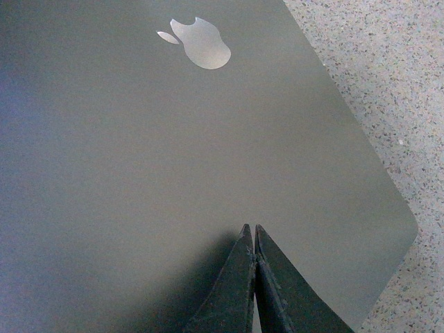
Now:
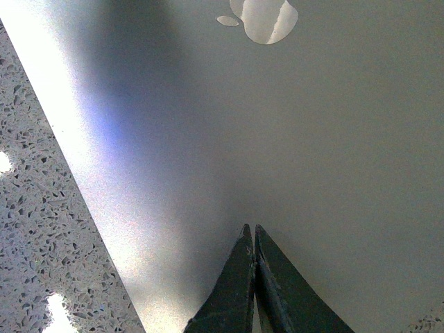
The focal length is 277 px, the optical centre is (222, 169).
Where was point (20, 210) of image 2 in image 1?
out of view
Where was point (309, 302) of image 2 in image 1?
on the gripper
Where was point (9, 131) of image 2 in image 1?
out of view
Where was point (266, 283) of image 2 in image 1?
on the gripper
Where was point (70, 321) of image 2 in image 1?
out of view
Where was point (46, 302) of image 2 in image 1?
out of view
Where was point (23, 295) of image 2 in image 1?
out of view
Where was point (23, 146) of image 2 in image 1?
out of view
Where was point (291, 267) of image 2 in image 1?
on the gripper
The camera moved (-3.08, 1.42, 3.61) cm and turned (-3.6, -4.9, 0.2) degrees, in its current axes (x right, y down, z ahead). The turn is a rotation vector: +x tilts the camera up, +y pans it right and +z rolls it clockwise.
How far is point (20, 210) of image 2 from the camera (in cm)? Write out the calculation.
Same point in image 1: out of view, so can't triangulate
Estimated depth ≈ 11.3 cm
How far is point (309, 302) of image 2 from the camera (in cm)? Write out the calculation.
Same point in image 1: it moves with the camera, so can't triangulate
Estimated depth ≈ 6.4 cm
